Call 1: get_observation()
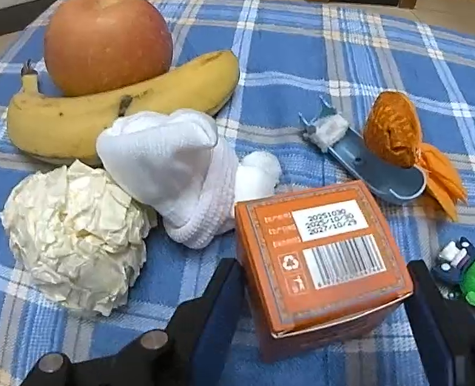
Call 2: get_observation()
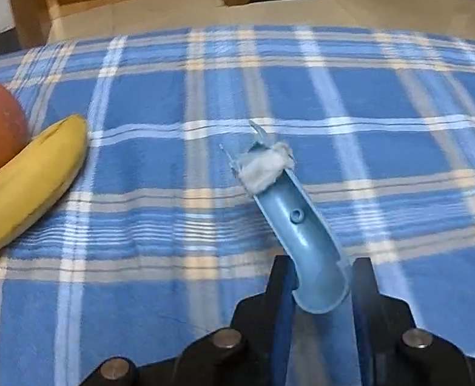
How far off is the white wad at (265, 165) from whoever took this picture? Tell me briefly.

Close to 12.8 cm.

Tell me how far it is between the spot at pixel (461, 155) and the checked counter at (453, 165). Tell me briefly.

roughly 1.3 cm

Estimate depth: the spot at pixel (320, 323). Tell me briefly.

Maybe 14.9 cm.

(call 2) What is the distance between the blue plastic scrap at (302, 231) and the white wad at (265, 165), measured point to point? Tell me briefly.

2.6 cm

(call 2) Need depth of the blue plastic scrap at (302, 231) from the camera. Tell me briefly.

12.9 cm, roughly.

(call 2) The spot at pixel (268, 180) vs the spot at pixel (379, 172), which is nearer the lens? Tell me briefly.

The spot at pixel (268, 180) is nearer the lens.

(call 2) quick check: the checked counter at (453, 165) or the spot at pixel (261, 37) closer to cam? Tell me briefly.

Looks like the checked counter at (453, 165).

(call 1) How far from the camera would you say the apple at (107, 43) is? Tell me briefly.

Estimated at 17.0 cm.

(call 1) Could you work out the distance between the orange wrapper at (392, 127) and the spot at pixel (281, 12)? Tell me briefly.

Estimated: 18.5 cm.

